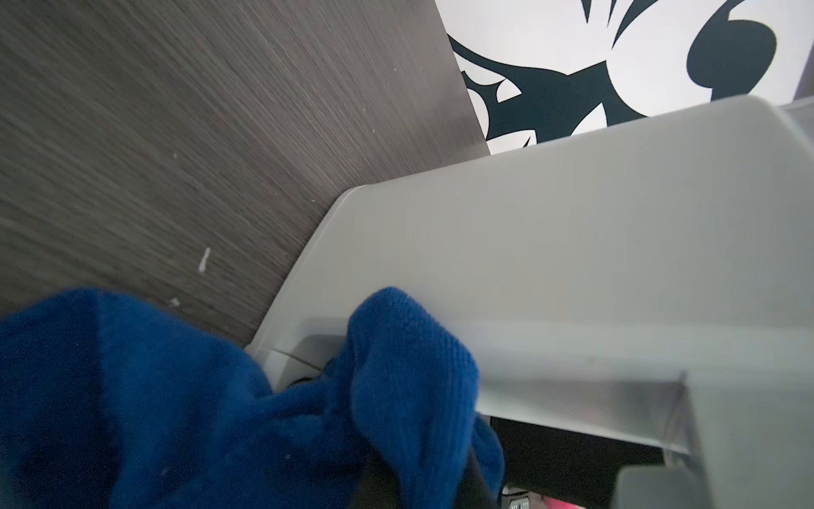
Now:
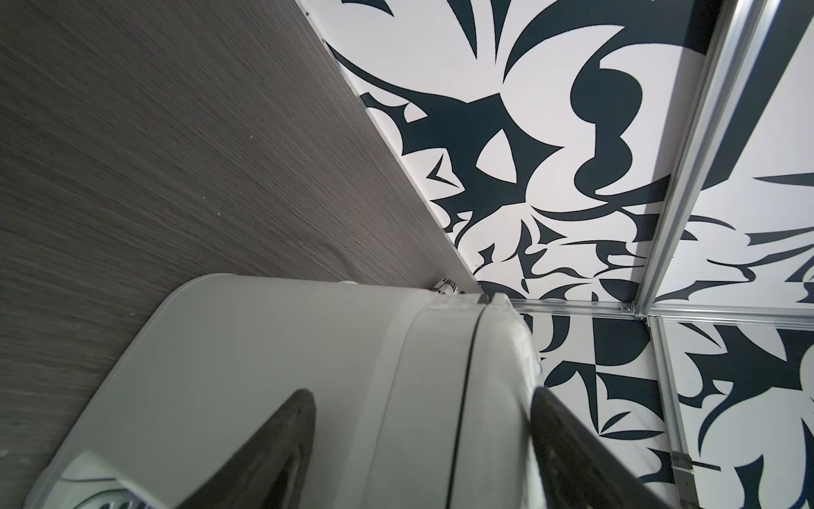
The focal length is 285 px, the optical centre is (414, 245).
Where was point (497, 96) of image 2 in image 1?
[602, 69]
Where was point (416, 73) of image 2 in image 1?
[519, 49]
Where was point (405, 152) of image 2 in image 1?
[488, 140]
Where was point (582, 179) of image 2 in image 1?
hidden
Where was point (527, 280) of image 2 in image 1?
hidden
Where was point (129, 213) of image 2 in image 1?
[319, 102]
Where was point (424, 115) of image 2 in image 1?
[518, 96]
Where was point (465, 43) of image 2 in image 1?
[578, 13]
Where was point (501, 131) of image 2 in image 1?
[599, 111]
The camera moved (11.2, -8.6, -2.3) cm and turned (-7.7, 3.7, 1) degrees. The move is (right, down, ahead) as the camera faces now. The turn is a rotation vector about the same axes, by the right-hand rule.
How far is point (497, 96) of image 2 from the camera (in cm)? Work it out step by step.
Same point in image 1: (602, 69)
Lens distortion: small, but non-square pixels can throw off triangulation
Depth by eye: about 39.0 cm
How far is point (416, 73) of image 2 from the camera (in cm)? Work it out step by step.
Same point in image 1: (519, 49)
Lens distortion: small, but non-square pixels can throw off triangulation
Depth by eye: about 38.3 cm
